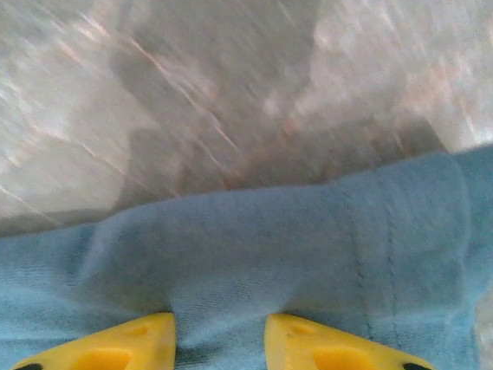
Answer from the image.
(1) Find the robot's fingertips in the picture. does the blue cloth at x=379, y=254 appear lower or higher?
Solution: higher
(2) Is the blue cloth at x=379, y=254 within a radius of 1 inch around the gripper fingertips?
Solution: nope
